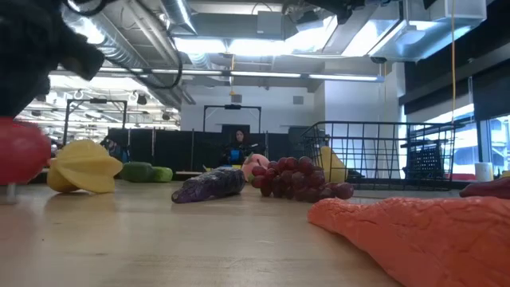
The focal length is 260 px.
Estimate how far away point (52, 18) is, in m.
0.269
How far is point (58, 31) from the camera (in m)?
0.275
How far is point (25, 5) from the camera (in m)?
0.256
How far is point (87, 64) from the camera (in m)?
0.358
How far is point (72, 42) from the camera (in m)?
0.339
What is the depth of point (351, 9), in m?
0.494
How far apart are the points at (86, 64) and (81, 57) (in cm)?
1.5
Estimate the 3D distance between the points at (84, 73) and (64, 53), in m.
0.036
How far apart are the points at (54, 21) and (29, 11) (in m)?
0.020
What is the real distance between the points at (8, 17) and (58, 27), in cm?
5.5
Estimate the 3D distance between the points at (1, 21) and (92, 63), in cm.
9.7
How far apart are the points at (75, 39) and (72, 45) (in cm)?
1.1
